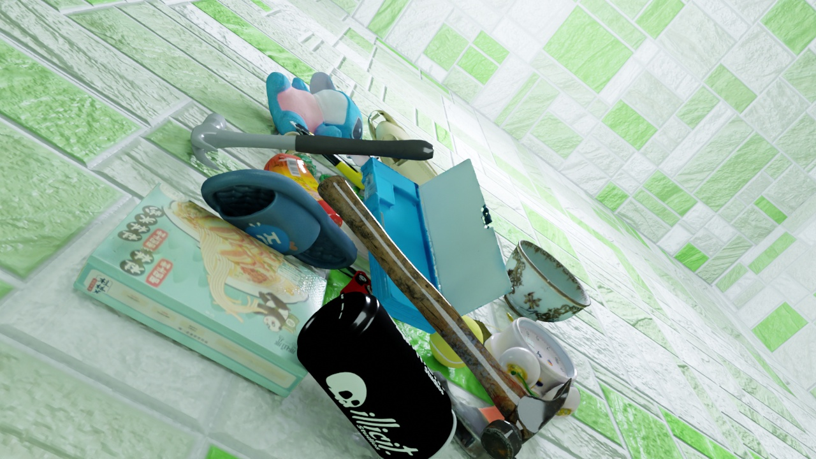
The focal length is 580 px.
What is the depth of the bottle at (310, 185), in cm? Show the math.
Edge pixels: (266, 162), (342, 220)
Physical size ≈ 12.7 cm
Size in the image = sqrt((342 - 266)^2 + (220 - 162)^2) = 96 px
Distance = focal length * physical size / size in the image = 580 * 12.7 / 96 = 76.7 cm
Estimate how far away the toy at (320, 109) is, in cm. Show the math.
Edge pixels: (268, 106), (358, 107)
Physical size ≈ 15.3 cm
Size in the image = sqrt((358 - 268)^2 + (107 - 106)^2) = 90 px
Distance = focal length * physical size / size in the image = 580 * 15.3 / 90 = 98.6 cm
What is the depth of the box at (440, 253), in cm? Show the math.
Edge pixels: (433, 178), (433, 331)
Physical size ≈ 18.6 cm
Size in the image = 331 - 178 = 153 px
Distance = focal length * physical size / size in the image = 580 * 18.6 / 153 = 70.5 cm
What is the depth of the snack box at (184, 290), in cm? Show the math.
Edge pixels: (89, 255), (306, 373)
Physical size ≈ 22.3 cm
Size in the image = sqrt((306 - 89)^2 + (373 - 255)^2) = 247 px
Distance = focal length * physical size / size in the image = 580 * 22.3 / 247 = 52.4 cm
